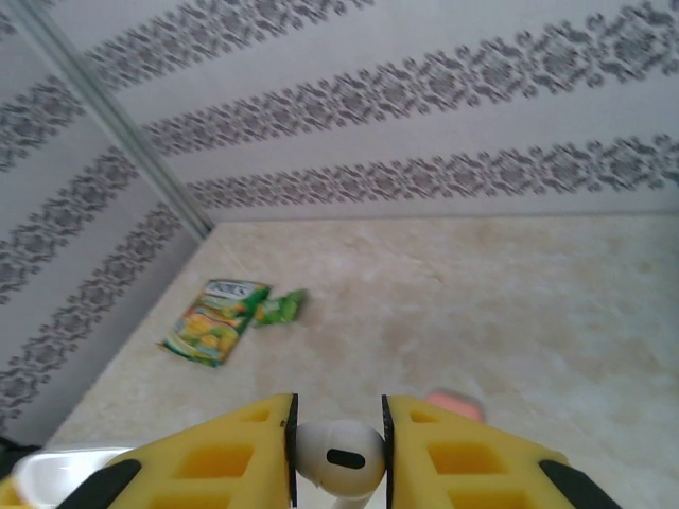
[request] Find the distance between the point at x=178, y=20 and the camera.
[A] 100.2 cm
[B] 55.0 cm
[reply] [B] 55.0 cm
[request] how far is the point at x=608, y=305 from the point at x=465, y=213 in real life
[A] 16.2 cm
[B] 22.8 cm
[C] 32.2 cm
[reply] [B] 22.8 cm
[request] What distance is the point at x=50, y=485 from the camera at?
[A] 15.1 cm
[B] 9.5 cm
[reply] [A] 15.1 cm
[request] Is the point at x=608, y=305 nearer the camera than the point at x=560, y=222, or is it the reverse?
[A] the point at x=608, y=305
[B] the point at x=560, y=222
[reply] [A] the point at x=608, y=305
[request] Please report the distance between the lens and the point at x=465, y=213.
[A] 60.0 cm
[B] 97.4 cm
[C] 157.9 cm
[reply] [A] 60.0 cm
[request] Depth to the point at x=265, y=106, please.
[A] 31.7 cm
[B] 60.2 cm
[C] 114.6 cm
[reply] [B] 60.2 cm
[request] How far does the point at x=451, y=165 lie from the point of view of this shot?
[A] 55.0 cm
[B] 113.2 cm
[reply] [A] 55.0 cm
